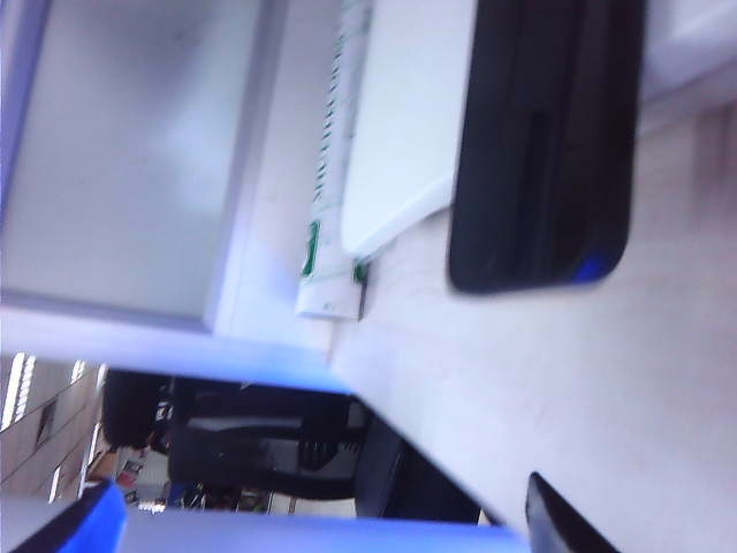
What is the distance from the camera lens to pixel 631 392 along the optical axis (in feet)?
0.610

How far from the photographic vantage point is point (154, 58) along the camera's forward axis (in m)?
0.646

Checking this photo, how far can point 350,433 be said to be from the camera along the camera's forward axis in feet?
5.076

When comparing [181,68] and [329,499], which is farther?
[329,499]

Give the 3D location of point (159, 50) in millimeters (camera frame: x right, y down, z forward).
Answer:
(-265, -276, 648)

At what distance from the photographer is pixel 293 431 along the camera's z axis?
1.516 m

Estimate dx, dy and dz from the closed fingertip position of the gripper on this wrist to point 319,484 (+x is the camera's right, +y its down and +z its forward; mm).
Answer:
(-153, 574, 1437)

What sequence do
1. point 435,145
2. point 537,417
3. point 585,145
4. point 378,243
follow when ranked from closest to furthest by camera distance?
point 585,145 → point 537,417 → point 435,145 → point 378,243

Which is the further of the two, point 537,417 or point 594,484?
point 537,417

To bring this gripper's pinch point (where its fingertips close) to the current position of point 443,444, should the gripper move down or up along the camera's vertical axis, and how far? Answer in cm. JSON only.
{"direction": "down", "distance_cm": 6.8}

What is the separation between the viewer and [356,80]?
559 millimetres

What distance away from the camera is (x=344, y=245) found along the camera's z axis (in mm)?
426

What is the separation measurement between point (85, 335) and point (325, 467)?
1069 millimetres

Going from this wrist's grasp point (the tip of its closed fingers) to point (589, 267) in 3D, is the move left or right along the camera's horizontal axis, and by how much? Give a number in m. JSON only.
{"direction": "right", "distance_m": 0.058}

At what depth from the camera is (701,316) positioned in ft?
0.537

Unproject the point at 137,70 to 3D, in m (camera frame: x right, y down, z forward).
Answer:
(-0.289, -0.248, 0.640)

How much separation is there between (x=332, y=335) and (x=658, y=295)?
1.731ft

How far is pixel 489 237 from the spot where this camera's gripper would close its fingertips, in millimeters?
97

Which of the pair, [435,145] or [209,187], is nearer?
[435,145]

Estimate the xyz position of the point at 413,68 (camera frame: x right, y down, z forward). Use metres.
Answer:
(0.024, -0.128, 0.325)

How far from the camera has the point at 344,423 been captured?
60.77 inches

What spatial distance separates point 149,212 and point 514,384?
534 mm

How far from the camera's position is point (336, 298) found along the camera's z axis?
1.787ft

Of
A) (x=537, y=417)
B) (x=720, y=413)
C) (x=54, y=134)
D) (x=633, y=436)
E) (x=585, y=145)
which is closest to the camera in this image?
(x=585, y=145)

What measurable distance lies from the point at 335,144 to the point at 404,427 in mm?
305

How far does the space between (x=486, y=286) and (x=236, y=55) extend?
0.619 m

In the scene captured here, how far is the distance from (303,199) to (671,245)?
20.91 inches
